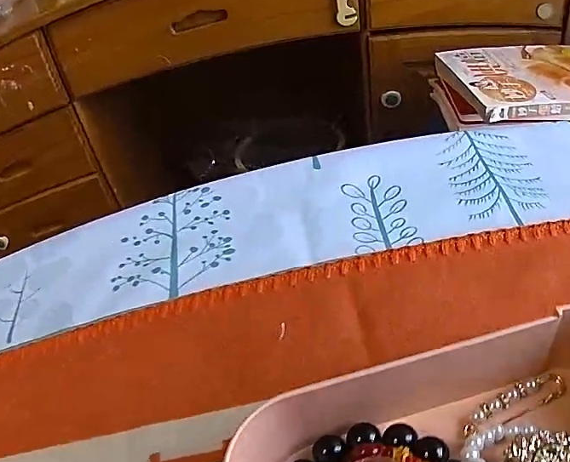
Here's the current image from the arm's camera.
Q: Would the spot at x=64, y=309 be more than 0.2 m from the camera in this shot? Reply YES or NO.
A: YES
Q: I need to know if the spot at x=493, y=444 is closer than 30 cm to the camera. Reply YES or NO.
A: YES
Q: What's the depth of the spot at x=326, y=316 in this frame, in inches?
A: Approximately 11 in
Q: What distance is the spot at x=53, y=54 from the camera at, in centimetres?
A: Approximately 80 cm
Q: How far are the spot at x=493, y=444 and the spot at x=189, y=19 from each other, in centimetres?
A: Approximately 78 cm
